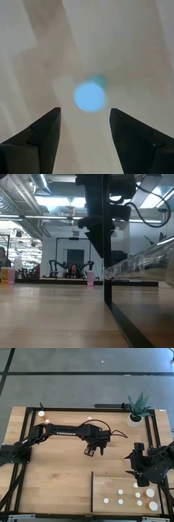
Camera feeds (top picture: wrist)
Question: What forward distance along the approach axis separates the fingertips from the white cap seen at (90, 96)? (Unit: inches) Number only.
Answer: 1.0

